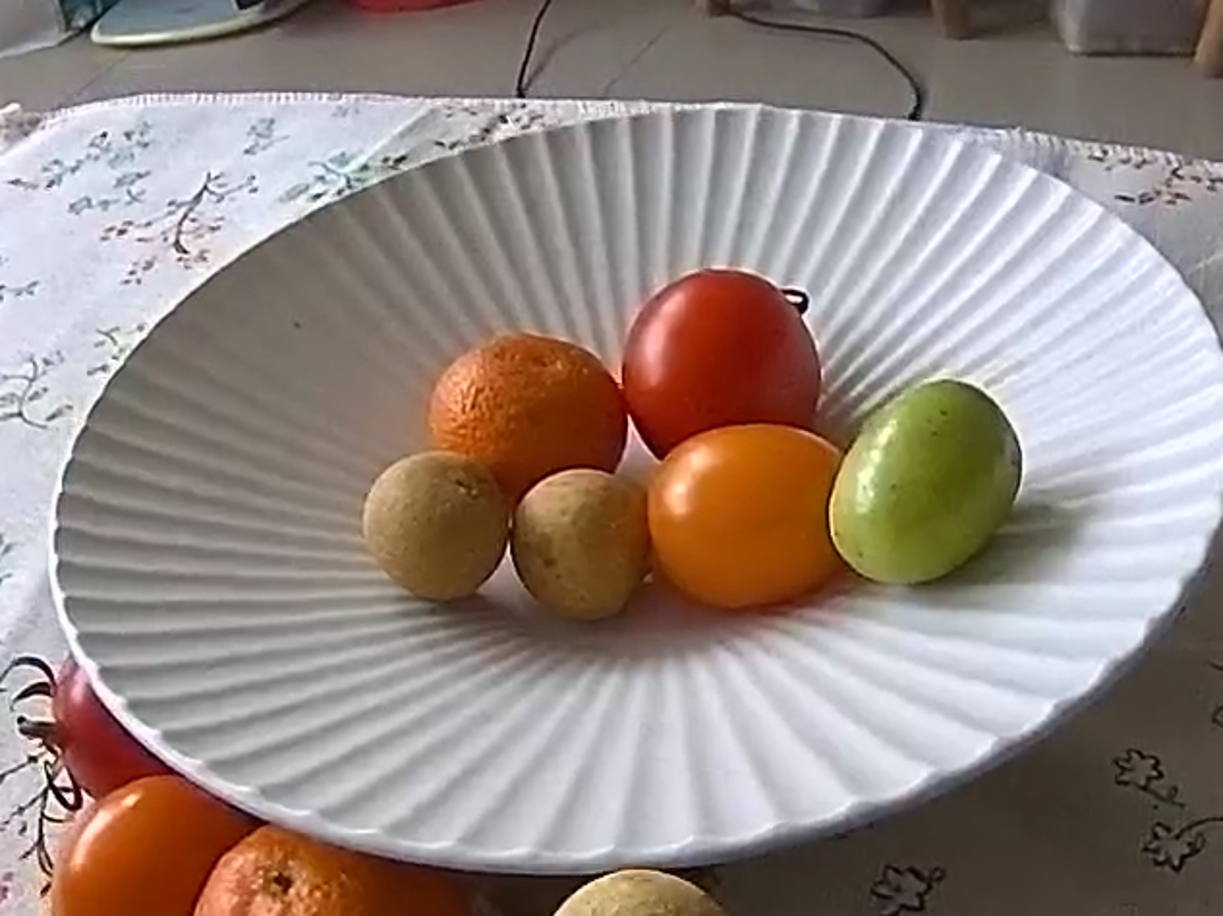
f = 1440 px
Question: In the picture, if the red tomato at pixel column 719, row 350 slid a little to the left, would the sideways gap between the red tomato at pixel column 719, row 350 and the green fruit at pixel column 934, row 474 widen?
a: yes
b: no
Answer: a

Question: Listing the green fruit at pixel column 934, row 474 and the red tomato at pixel column 719, row 350 by position from left to right, someone accidentally reversed the order. Which ended up first, the red tomato at pixel column 719, row 350 or the green fruit at pixel column 934, row 474?
a: the red tomato
b: the green fruit
Answer: b

